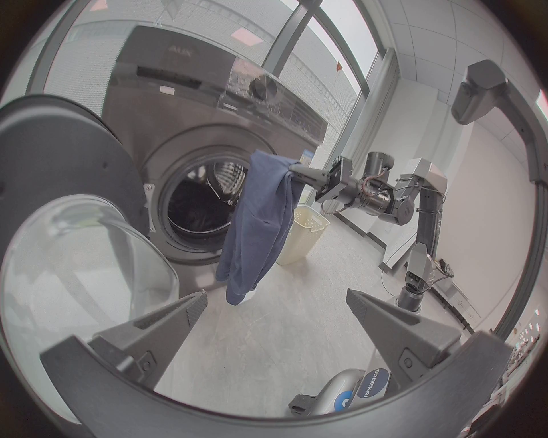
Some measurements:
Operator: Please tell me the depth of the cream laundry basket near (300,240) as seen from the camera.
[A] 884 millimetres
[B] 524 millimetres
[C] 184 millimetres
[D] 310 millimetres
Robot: [A] 884 millimetres
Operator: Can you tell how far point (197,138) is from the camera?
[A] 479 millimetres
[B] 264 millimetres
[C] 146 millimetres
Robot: [B] 264 millimetres
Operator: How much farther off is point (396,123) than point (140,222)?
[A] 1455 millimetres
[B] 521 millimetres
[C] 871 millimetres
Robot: [A] 1455 millimetres
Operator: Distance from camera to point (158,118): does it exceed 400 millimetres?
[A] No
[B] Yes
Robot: [A] No
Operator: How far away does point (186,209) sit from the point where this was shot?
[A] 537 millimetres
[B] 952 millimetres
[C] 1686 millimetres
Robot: [A] 537 millimetres
